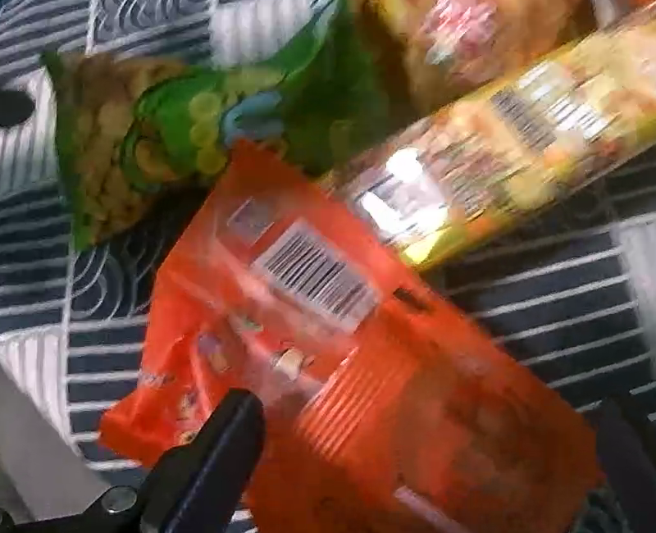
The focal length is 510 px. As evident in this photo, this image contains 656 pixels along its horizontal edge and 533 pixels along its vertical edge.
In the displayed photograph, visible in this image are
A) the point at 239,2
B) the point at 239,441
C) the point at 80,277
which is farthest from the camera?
the point at 239,2

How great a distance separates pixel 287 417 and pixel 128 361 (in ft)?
0.24

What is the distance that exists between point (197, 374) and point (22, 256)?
11.8cm

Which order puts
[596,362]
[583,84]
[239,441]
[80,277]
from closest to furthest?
[239,441] → [583,84] → [596,362] → [80,277]

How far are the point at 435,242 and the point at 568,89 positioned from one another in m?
0.06

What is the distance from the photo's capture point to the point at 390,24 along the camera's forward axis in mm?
138

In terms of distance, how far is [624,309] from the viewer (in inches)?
6.21

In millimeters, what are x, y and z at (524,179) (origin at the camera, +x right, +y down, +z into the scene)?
(52, -23, 126)

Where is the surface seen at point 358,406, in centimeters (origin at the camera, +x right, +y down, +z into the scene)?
(0.7, 3.4, 12.0)

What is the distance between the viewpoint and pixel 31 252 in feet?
0.61

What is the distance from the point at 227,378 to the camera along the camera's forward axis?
0.12 meters

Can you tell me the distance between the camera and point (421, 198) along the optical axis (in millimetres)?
130

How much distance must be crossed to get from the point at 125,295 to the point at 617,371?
0.18 meters

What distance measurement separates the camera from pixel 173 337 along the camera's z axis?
12.7cm

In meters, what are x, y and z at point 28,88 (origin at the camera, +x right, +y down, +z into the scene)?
(-0.161, -0.089, 0.220)

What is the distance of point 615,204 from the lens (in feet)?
0.55

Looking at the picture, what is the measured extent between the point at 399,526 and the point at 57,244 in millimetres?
165

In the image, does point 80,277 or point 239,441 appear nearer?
point 239,441

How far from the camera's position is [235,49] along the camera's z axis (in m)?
0.21

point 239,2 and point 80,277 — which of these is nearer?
point 80,277

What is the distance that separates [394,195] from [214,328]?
0.06 meters

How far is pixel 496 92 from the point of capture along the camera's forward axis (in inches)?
5.17
